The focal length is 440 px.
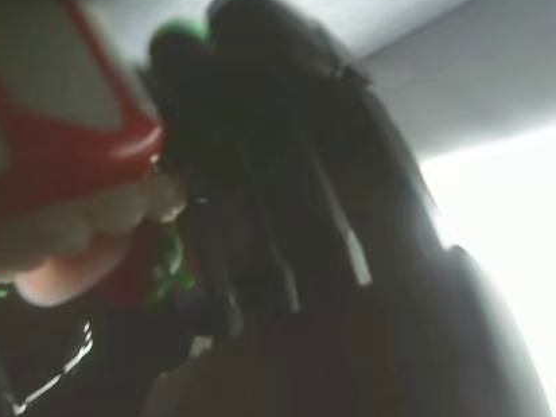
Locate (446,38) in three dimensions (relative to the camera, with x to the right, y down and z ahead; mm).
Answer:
(135, -135, 387)

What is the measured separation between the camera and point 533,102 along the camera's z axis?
356 mm

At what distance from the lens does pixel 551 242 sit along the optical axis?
1.203 ft

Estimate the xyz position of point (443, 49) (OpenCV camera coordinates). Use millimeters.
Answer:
(134, -128, 391)

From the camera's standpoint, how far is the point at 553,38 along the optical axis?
336 mm

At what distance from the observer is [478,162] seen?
0.398m

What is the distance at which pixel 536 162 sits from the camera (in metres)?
0.363

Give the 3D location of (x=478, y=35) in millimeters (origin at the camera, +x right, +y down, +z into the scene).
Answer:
(152, -130, 368)

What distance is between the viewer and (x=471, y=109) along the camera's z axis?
0.391 metres

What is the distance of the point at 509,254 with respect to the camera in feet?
1.292

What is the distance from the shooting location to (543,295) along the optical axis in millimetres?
380

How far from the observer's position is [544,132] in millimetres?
355
